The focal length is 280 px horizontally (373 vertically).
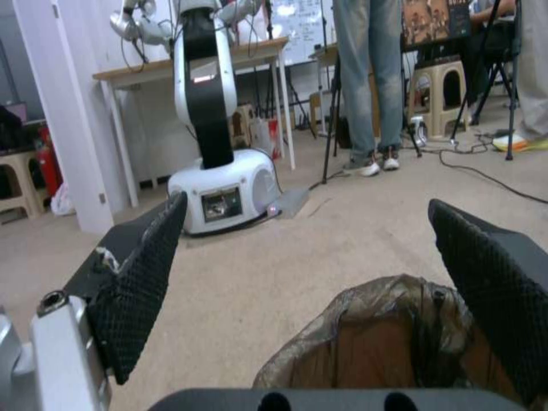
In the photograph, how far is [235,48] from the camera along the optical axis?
1679 mm

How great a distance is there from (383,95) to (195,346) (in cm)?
131.5

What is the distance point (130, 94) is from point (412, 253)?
2.10m

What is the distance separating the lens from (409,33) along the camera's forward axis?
1821 millimetres

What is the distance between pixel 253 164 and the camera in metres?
1.21

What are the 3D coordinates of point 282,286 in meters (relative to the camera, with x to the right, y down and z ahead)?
(0.031, 0.168, 0.803)

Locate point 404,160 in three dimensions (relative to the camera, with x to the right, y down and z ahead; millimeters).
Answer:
(787, -217, 1647)

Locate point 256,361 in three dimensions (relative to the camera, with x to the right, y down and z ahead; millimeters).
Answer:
(-34, 239, 580)

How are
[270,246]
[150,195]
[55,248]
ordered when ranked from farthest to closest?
1. [150,195]
2. [55,248]
3. [270,246]

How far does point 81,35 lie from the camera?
1.69m

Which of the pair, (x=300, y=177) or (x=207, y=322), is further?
(x=300, y=177)

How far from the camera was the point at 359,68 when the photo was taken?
54.47 inches

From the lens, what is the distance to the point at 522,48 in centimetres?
132.8

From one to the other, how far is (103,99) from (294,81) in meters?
2.22

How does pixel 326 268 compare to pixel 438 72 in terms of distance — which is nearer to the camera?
pixel 326 268

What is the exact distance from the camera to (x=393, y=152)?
4.980 feet

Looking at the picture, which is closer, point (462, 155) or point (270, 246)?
point (270, 246)

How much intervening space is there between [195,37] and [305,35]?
2350 millimetres

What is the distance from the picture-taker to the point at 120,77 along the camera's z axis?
1.67 m

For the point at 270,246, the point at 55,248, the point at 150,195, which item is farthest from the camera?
the point at 150,195

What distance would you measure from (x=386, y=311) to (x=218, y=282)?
2.324 ft

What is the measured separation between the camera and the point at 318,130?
292.4 cm

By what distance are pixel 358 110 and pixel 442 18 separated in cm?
100.2
